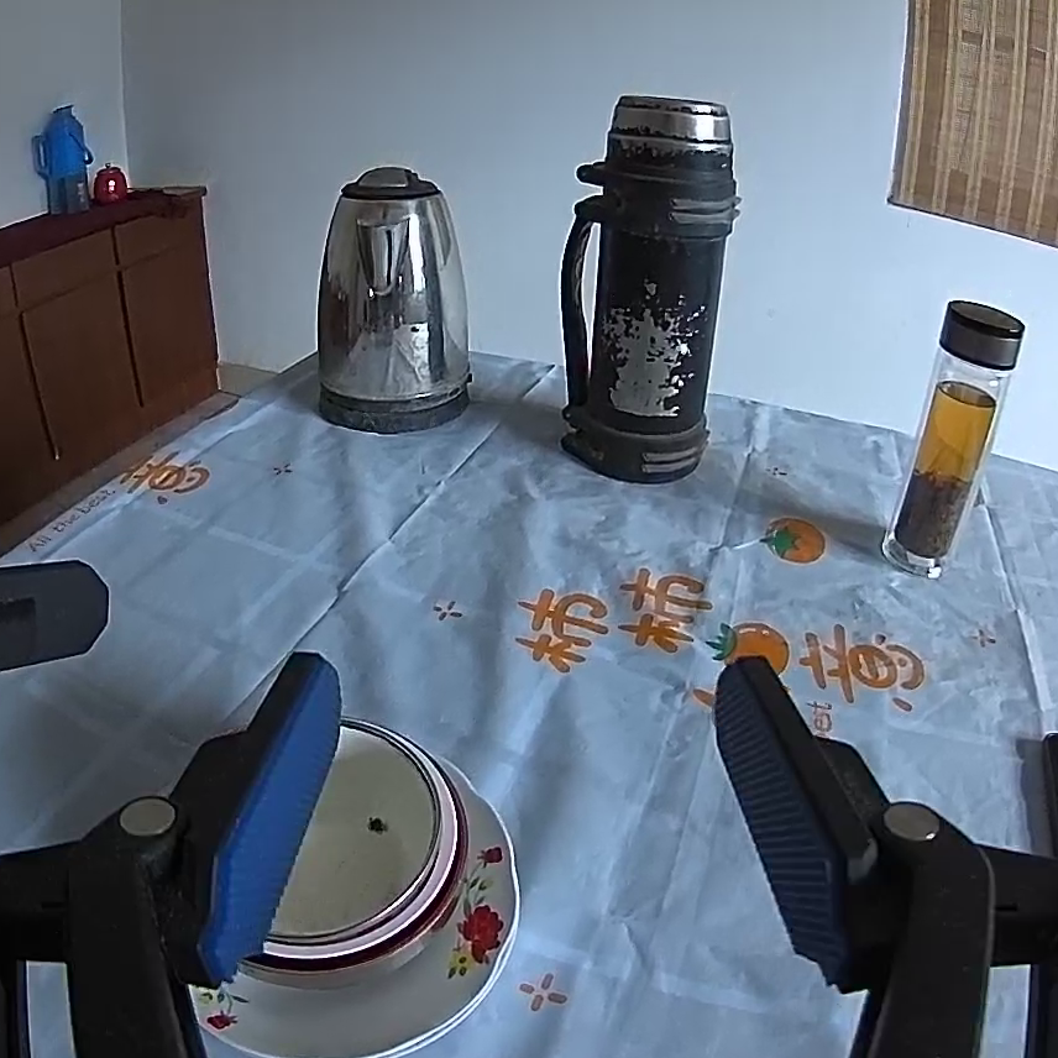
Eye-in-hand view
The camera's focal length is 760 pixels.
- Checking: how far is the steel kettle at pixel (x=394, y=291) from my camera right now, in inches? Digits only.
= 27.4
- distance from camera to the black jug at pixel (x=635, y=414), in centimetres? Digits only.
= 65.2
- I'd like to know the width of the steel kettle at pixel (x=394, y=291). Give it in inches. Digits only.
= 5.8
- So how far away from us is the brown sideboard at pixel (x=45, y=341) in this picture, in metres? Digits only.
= 1.912
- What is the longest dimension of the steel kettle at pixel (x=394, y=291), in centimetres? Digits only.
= 26.0
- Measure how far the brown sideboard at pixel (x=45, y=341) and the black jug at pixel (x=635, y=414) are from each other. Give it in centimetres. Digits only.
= 200.2
